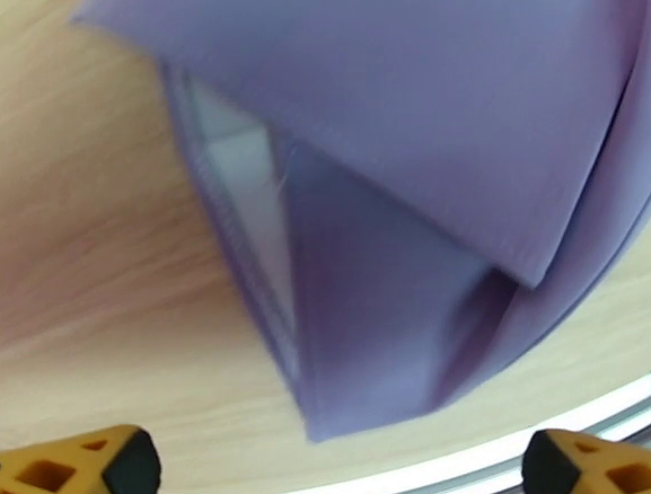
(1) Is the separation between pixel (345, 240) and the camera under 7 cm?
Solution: no
